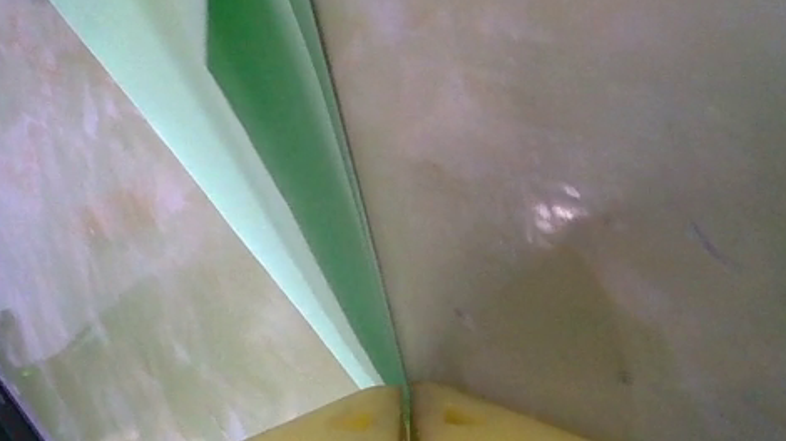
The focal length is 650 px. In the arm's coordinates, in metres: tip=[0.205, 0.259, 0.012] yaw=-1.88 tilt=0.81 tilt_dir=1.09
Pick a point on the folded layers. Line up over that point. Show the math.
Folded layers: at (276, 94)
Spot straight below the gripper: (423, 406)
Gap right in the picture ≈ -0.027 m
Gap up in the picture ≈ 0.043 m
Picture right, in the arm's axes = (cos(yaw), sin(yaw)) = (cos(-1.88), sin(-1.88)) = (-0.304, -0.953)
Picture up, in the arm's axes = (-sin(yaw), cos(yaw)) = (0.953, -0.304)
Move = gap right × picture right + gap up × picture up = -0.027 × (-0.304, -0.953) + 0.043 × (0.953, -0.304) = (0.049, 0.013) m
Target = tip + move = (0.205, 0.259) + (0.049, 0.013) = (0.254, 0.272) m
Distance to move = √(0.049² + 0.013²) = 0.051 m
Lined up before the move (within 0.02 m)? 0.051 ≥ 0.02, so no
